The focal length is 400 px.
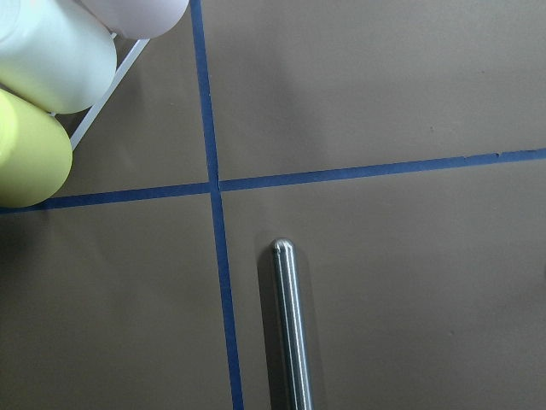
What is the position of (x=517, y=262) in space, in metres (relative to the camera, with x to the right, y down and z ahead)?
(0.230, 0.052, 0.372)

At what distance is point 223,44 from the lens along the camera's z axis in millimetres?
362

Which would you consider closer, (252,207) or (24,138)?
(24,138)

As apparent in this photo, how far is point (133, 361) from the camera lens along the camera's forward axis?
0.36 m

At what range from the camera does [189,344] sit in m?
0.36

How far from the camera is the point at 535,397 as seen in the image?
1.230 feet

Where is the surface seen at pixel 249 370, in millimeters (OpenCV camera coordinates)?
(-22, 150, 367)

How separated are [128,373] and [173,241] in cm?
12.8

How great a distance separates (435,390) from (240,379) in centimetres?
18.4

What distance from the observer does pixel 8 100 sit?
0.21 meters

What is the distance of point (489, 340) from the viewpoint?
0.37m

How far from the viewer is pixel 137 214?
362 mm

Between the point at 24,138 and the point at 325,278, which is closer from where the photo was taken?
the point at 24,138

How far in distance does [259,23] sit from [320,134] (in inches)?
4.53

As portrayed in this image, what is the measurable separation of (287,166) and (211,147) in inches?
2.85

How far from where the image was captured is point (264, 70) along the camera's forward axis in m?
0.36

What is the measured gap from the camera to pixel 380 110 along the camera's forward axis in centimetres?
36.7

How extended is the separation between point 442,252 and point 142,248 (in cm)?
27.7

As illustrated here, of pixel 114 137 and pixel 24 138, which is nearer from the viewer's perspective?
pixel 24 138

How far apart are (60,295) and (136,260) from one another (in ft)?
0.25

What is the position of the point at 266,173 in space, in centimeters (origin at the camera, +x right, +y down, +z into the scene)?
(-0.6, -3.1, 36.5)
